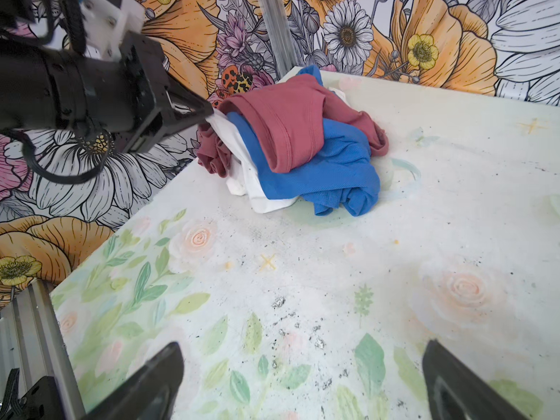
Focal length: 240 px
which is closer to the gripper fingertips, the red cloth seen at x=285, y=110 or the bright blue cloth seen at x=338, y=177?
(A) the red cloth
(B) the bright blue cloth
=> B
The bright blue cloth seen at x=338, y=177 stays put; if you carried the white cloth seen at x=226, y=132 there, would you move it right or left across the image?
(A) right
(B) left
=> A
